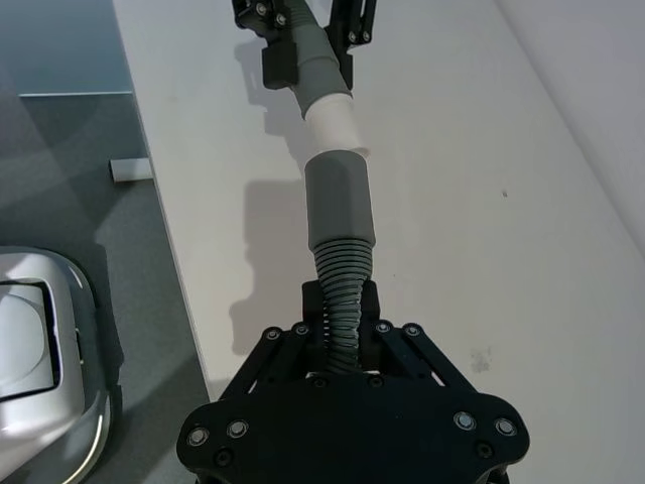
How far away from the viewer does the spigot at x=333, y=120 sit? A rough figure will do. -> 19 centimeters
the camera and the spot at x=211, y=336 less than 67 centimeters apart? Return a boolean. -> True
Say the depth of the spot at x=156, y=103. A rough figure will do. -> 33 centimeters
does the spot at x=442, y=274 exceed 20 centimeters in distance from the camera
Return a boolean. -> True
